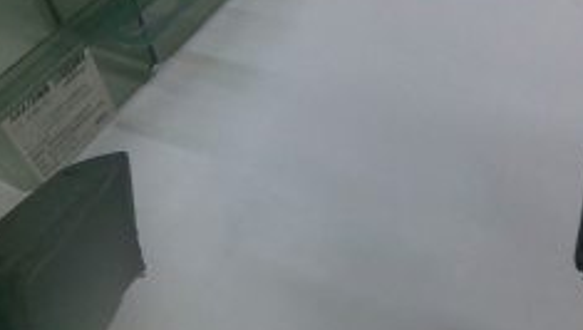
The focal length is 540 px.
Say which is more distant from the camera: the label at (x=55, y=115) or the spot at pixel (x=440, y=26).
spot at pixel (x=440, y=26)
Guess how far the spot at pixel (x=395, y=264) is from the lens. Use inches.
5.6
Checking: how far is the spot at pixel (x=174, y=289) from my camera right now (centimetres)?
14.5
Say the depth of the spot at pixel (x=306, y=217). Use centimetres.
15.5
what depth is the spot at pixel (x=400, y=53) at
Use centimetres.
19.5
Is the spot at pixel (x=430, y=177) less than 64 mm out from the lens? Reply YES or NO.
NO
